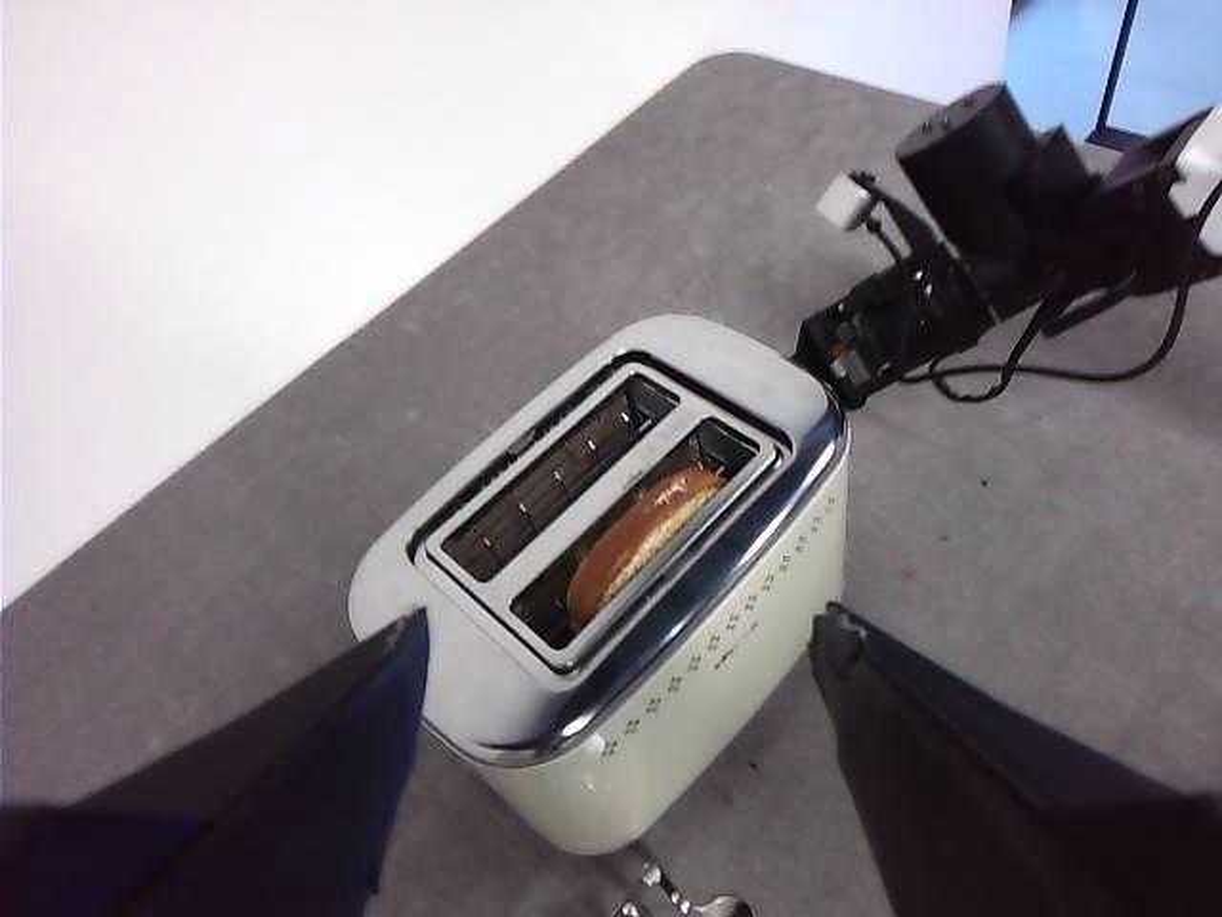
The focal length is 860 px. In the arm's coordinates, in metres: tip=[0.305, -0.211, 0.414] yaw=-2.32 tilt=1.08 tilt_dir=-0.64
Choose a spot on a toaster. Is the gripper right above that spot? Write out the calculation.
Toaster: at (745, 633)
Spot straight below the gripper: below the picture
Gap right in the picture ≈ 0.004 m
Gap up in the picture ≈ 0.146 m
Picture right, in the arm's axes = (cos(yaw), sin(yaw)) = (cos(-2.32), sin(-2.32)) = (-0.681, -0.732)
Picture up, in the arm's axes = (-sin(yaw), cos(yaw)) = (0.732, -0.681)
Move = gap right × picture right + gap up × picture up = 0.004 × (-0.681, -0.732) + 0.146 × (0.732, -0.681) = (0.104, -0.102) m
Goal = tip + move = (0.305, -0.211) + (0.104, -0.102) = (0.409, -0.313) m
Distance to move = √(0.104² + (-0.102)²) = 0.146 m
Lined up (within 0.02 m)? 0.146 ≥ 0.02, so no
